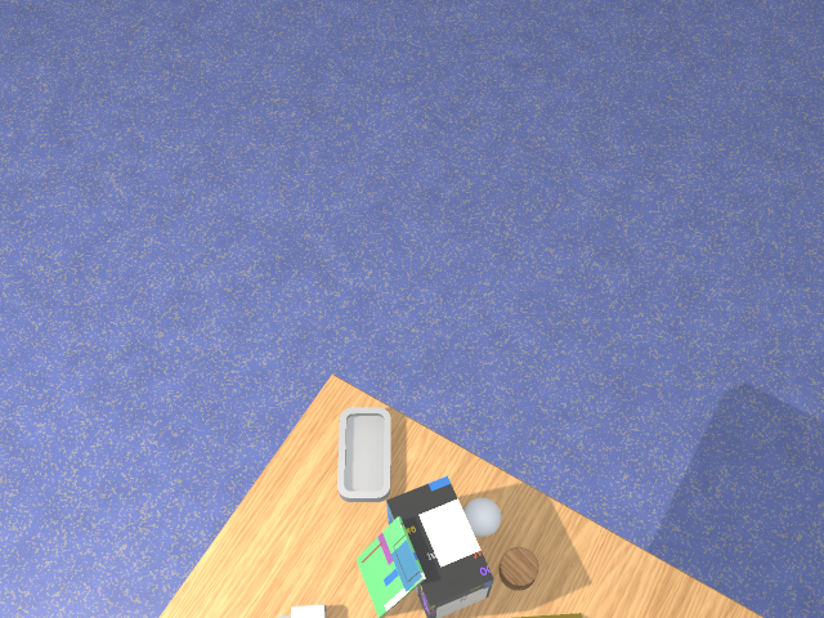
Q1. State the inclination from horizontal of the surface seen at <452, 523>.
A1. Around 0 deg

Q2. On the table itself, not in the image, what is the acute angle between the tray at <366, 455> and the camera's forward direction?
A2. Around 0 deg

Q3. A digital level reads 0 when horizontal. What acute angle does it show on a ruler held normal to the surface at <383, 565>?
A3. Around 28 deg

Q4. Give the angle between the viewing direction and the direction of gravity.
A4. Around 29 deg

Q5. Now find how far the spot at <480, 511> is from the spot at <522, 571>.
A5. Around 76 millimeters

